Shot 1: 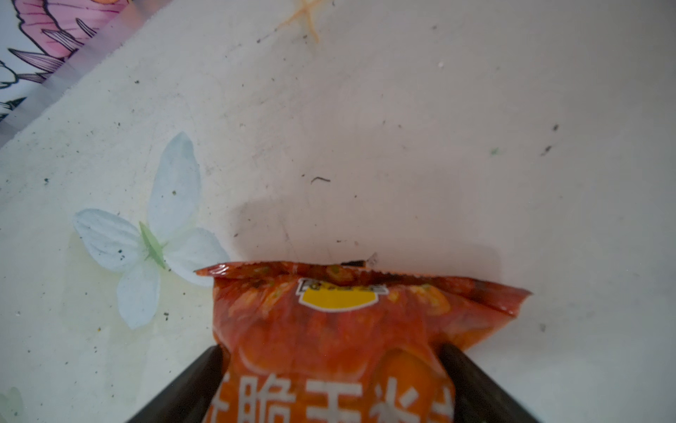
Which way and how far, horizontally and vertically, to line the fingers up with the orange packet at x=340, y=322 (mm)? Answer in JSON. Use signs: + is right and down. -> {"right_mm": 4, "down_mm": -31}
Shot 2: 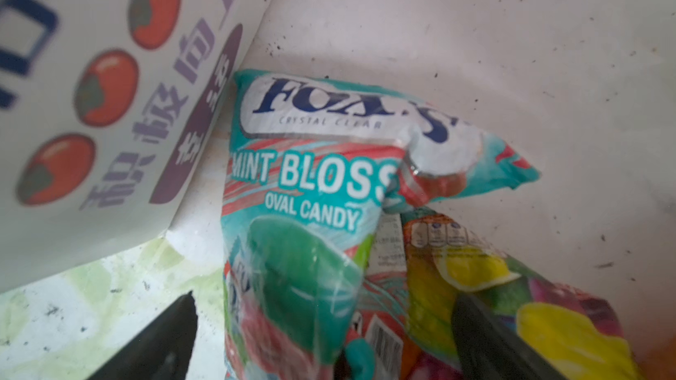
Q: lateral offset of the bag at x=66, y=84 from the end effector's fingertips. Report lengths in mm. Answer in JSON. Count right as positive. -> {"right_mm": -48}
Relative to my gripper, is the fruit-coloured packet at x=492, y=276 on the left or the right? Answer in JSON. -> {"value": "right"}
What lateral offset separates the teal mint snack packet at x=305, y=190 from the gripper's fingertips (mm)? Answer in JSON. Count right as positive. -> {"right_mm": -5}
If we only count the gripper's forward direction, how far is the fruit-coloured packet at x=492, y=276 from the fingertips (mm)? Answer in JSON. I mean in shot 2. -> {"value_mm": 12}
